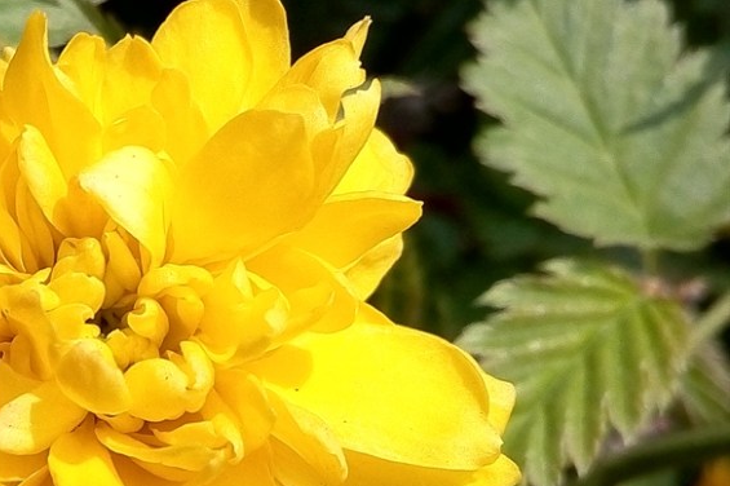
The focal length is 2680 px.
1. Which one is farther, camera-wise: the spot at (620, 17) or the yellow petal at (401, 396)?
spot at (620, 17)
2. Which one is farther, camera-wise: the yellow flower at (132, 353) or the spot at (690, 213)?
spot at (690, 213)
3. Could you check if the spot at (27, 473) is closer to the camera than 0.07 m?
No.
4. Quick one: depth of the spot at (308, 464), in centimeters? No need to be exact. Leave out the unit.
16
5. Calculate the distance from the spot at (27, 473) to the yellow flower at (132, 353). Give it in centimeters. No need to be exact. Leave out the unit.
1
